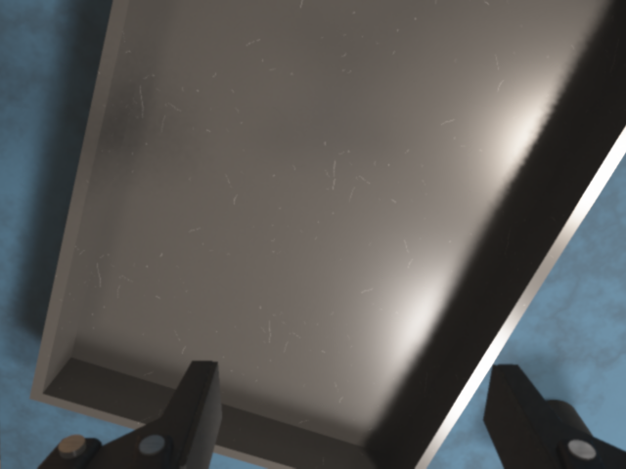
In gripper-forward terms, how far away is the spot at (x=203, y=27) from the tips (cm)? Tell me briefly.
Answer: About 14.5 centimeters.
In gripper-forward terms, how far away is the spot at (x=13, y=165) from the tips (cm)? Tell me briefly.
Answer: About 14.9 centimeters.
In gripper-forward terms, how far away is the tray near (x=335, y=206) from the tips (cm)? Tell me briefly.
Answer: About 14.5 centimeters.
